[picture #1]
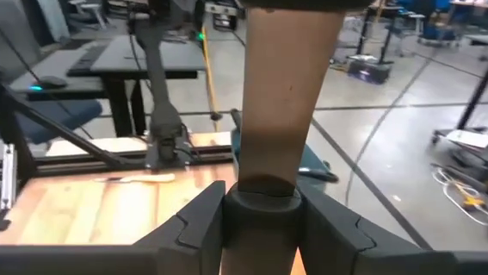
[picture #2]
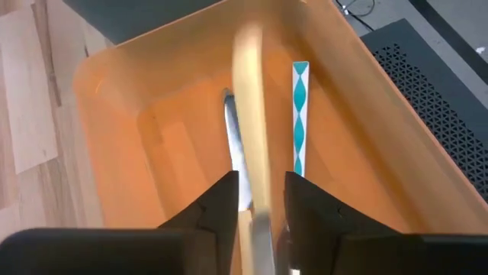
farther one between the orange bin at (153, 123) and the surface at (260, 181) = The orange bin at (153, 123)
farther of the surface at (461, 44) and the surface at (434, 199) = The surface at (461, 44)
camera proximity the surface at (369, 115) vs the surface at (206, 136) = The surface at (369, 115)
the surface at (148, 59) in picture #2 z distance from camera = 0.19m
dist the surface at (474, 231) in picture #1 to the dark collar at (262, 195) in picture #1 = 2.32m
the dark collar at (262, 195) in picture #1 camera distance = 0.09m
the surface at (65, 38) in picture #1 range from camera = 4.33m
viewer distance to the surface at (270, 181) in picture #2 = 0.19m
